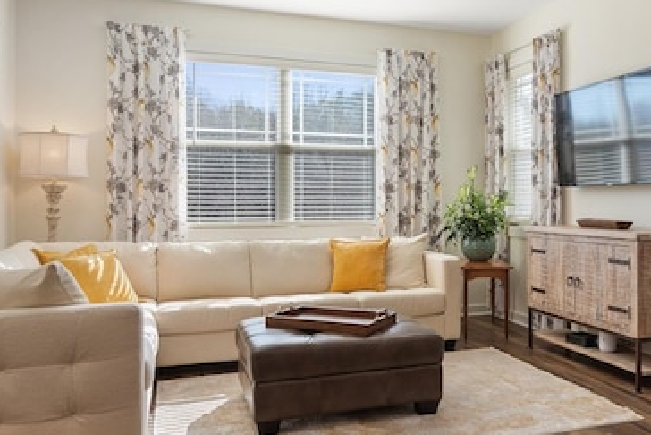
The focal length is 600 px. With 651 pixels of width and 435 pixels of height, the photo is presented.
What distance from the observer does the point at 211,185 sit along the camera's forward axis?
5461 mm

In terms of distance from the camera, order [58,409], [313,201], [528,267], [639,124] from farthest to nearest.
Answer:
1. [313,201]
2. [528,267]
3. [639,124]
4. [58,409]

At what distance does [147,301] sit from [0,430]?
190 centimetres

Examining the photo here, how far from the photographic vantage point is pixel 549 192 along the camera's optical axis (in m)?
4.75

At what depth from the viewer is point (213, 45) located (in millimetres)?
5333

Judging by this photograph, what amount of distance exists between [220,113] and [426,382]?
3.29m

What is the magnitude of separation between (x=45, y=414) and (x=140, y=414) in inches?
13.4

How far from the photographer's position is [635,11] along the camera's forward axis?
3857mm

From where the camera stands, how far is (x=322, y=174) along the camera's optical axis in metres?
5.64

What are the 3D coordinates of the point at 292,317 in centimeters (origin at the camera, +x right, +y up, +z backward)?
(-16, -54, -330)

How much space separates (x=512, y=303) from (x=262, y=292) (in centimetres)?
242

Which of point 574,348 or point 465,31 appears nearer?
point 574,348

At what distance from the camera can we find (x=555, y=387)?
11.3 feet

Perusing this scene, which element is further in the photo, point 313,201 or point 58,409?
point 313,201

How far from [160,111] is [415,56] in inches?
92.2

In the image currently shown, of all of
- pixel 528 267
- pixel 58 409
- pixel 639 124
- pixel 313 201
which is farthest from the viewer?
pixel 313 201

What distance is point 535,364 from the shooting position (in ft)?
13.1

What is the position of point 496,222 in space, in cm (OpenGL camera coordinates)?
(147, -5, -497)

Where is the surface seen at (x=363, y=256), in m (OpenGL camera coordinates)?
(0.32, -0.31, -4.73)

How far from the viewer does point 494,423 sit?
2.97m

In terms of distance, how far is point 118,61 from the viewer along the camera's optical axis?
16.7ft

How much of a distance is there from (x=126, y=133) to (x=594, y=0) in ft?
12.6

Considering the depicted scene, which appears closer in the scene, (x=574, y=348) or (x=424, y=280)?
(x=574, y=348)
